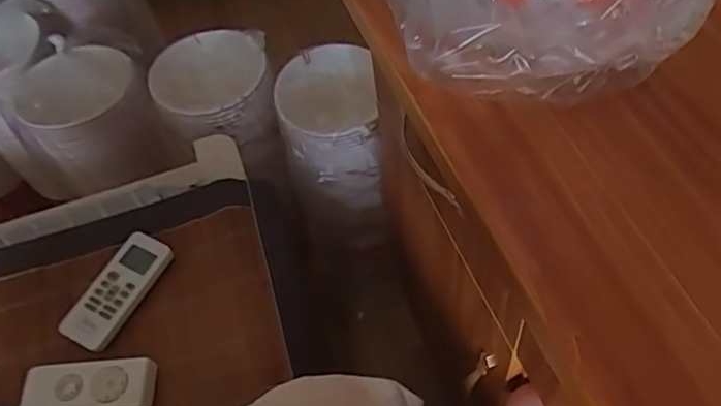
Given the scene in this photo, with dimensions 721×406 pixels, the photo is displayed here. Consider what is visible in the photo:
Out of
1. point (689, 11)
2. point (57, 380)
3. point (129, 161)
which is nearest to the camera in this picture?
point (689, 11)

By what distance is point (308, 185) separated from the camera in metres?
0.799

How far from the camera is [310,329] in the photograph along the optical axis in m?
1.051

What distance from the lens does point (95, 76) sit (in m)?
0.858

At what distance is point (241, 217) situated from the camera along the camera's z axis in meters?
0.676

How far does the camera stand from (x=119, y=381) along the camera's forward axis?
0.611m

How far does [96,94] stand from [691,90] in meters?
0.746

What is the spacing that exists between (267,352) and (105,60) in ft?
1.634

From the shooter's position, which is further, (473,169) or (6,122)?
(6,122)

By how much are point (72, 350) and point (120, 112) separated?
33.0 centimetres

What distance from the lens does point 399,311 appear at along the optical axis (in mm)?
1042

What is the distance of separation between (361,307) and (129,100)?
50.9 centimetres

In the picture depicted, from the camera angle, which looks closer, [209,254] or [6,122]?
[209,254]

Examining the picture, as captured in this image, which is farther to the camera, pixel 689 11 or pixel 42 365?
pixel 42 365

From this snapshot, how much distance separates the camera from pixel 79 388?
0.611 m

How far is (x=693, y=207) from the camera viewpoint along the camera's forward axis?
310mm

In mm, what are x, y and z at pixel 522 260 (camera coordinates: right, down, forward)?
(86, 31, 314)

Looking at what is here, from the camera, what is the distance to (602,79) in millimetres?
336

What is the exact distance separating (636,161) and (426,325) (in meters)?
0.724

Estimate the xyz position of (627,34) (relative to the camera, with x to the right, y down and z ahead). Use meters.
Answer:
(0.144, -0.091, 0.314)

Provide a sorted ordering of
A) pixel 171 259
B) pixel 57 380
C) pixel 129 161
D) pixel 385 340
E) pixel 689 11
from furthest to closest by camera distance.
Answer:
pixel 385 340
pixel 129 161
pixel 171 259
pixel 57 380
pixel 689 11

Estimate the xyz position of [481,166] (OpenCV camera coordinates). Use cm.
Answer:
(6.8, -2.0, 33.2)

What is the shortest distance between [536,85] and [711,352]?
6.45 inches
